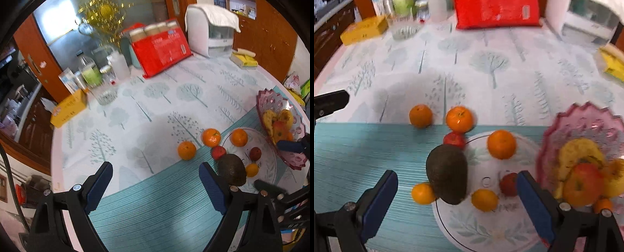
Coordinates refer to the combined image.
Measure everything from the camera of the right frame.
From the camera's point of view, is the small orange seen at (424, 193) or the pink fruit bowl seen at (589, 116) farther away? pink fruit bowl
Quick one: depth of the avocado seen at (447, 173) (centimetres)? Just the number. 19.6
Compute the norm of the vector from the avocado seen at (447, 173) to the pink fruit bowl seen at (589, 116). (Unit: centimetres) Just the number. 25.3
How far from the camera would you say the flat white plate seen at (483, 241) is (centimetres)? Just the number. 19.6
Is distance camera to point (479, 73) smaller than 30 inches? Yep
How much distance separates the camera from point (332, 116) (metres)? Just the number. 0.296
